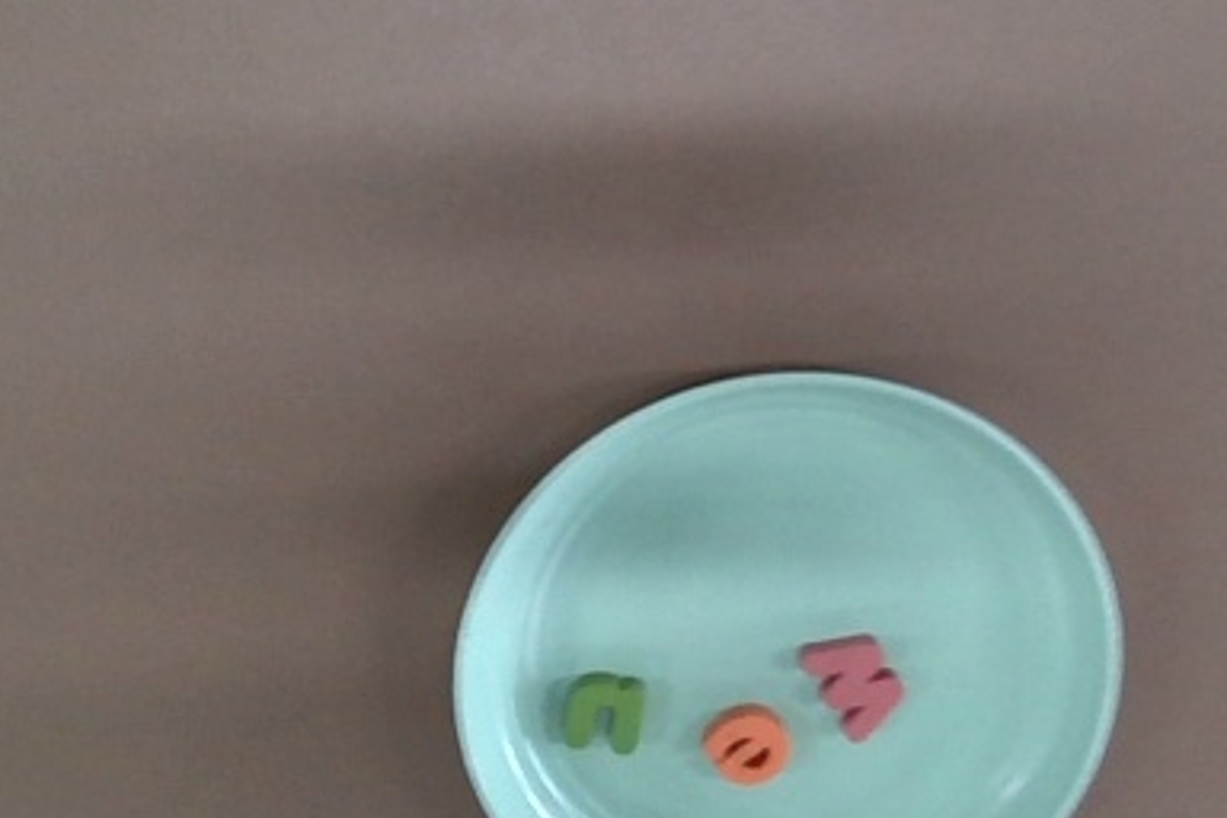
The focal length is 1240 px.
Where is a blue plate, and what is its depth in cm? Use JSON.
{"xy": [765, 516], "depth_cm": 37.6}
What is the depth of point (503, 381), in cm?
36.3
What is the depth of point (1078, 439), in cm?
37.9
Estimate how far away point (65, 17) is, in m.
0.327
